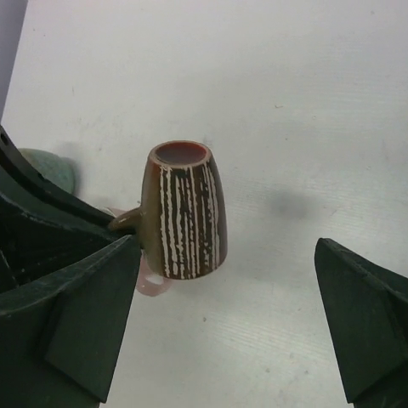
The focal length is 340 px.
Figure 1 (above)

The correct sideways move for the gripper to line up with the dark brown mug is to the left.
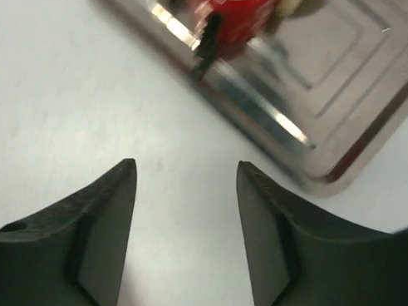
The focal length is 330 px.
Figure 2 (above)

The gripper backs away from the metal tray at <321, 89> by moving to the left.
